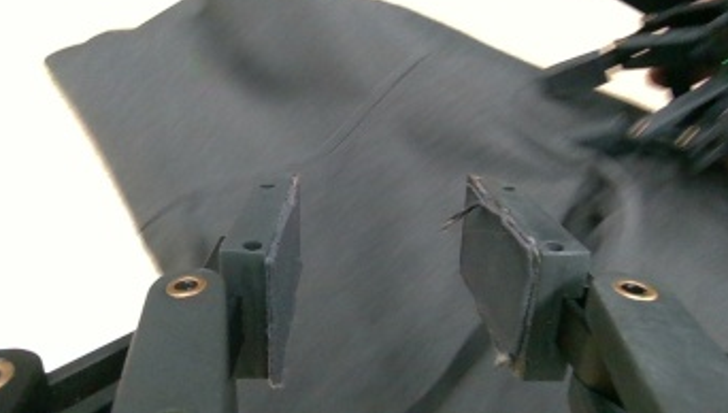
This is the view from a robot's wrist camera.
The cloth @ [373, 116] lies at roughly 274 millimetres from the camera.
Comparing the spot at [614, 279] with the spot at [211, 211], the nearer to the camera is the spot at [614, 279].
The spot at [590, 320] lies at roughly 69 millimetres from the camera.
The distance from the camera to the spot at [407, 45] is 309 millimetres.
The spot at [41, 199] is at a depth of 211 millimetres.
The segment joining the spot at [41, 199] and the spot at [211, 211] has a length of 79 millimetres.
